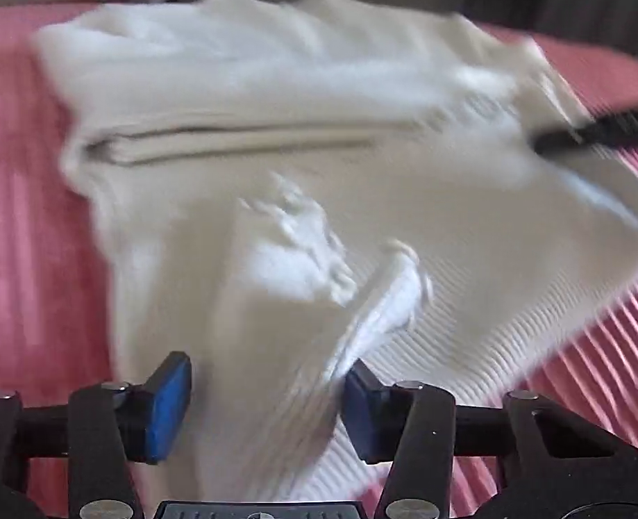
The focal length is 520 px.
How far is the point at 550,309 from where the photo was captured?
0.200 metres

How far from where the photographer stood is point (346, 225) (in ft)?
0.678

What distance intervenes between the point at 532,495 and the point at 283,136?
0.203 metres

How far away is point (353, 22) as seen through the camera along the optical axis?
1.313ft

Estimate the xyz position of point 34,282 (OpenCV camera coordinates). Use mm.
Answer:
(-112, 10, 184)

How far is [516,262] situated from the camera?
0.212 meters

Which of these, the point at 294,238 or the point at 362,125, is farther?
the point at 362,125

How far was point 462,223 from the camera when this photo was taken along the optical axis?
223 mm

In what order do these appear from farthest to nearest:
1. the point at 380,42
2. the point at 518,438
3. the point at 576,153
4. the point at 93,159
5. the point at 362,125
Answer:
the point at 380,42 > the point at 576,153 > the point at 362,125 > the point at 93,159 > the point at 518,438

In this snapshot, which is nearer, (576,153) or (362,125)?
(362,125)

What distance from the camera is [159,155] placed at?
0.230 meters

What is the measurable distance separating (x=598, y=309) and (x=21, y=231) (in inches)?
10.29

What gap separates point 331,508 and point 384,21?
426 mm

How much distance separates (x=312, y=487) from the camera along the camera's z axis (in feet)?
0.433

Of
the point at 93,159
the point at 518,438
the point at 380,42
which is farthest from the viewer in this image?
the point at 380,42

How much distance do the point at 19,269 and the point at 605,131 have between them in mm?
319

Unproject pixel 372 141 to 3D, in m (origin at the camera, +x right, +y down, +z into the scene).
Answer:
(0.028, -0.059, 0.258)

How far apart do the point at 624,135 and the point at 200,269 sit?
258 mm

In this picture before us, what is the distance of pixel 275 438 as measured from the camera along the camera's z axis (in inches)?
4.97

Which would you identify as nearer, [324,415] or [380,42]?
[324,415]

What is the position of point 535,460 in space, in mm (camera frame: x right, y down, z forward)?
(36, 33, 76)

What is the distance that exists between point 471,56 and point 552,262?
0.829 ft

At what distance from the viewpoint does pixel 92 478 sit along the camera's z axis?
6.7 cm
